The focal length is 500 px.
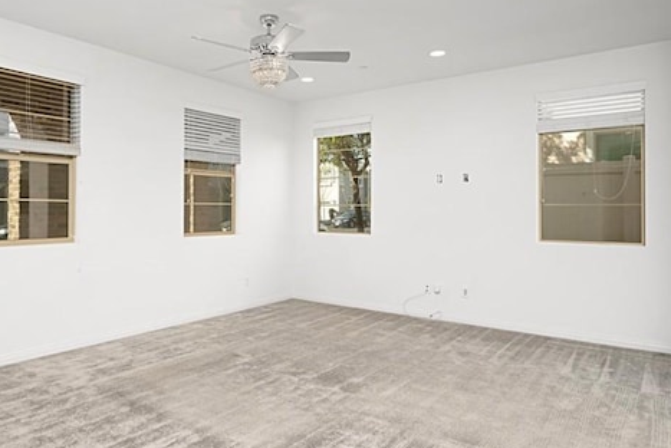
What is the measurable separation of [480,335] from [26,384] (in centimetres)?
419

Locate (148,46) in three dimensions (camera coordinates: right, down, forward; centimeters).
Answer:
(-181, -172, 461)

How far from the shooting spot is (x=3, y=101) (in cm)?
395

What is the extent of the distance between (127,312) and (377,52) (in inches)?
143

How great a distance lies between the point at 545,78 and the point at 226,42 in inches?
132

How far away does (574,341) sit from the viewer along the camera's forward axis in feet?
17.2

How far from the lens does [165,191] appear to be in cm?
533

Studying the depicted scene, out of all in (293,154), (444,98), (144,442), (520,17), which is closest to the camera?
(144,442)

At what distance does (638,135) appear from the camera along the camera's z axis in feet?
16.6

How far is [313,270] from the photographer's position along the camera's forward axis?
7.09m

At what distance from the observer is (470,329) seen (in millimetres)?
5637

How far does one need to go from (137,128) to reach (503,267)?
13.9ft

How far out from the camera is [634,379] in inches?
161

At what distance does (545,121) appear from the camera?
5.42m

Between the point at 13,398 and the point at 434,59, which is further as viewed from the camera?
the point at 434,59

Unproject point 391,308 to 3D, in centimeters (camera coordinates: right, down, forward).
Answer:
(69, 106, 643)

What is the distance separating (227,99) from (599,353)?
15.8 feet

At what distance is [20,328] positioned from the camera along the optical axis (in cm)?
408

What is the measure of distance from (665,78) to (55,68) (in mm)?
5621

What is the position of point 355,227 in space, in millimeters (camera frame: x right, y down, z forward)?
(261, 42, 6829)

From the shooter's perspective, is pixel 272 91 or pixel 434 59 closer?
pixel 434 59

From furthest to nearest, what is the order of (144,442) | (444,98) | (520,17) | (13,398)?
1. (444,98)
2. (520,17)
3. (13,398)
4. (144,442)

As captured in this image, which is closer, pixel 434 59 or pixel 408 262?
pixel 434 59
